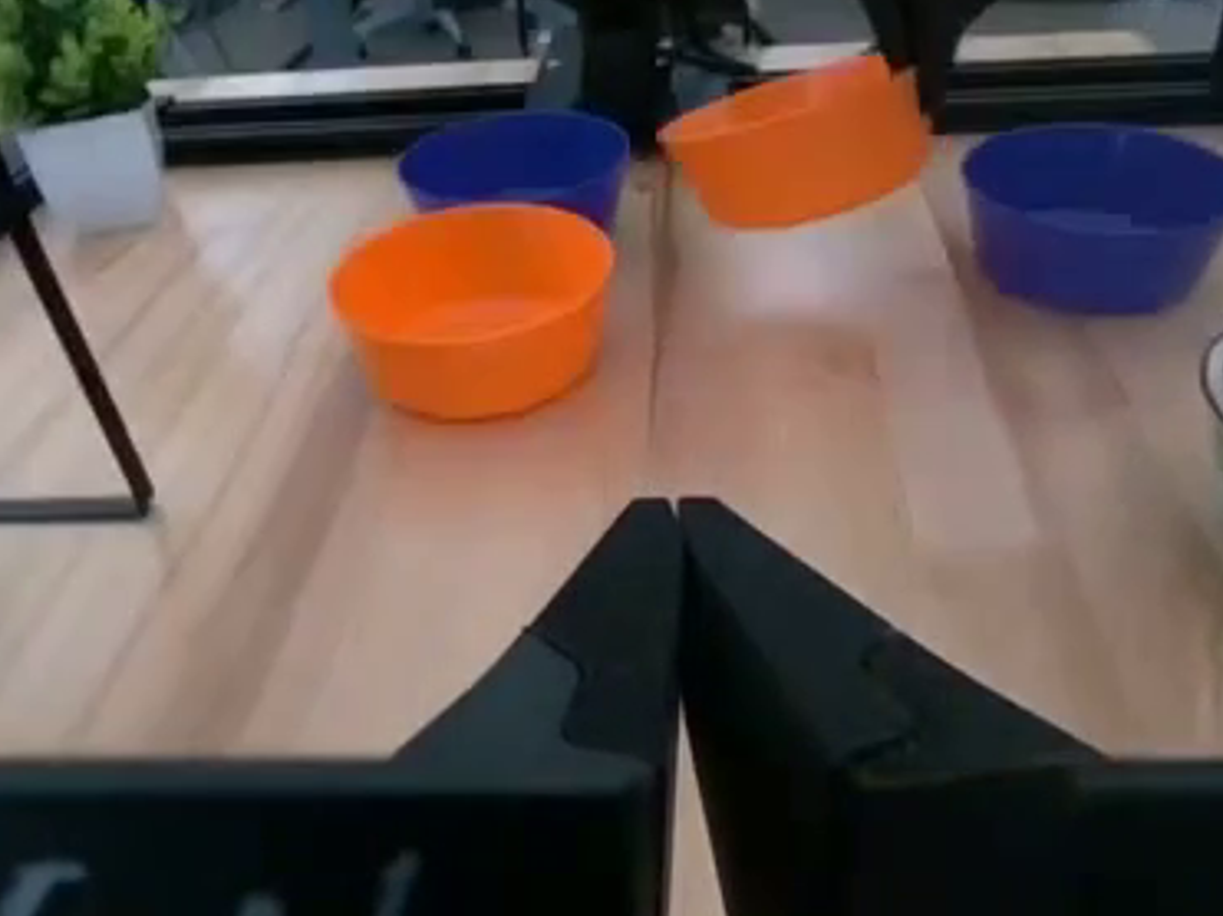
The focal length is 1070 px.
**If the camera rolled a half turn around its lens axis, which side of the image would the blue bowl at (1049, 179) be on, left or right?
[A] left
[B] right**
A

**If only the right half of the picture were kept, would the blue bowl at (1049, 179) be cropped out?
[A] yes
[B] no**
B

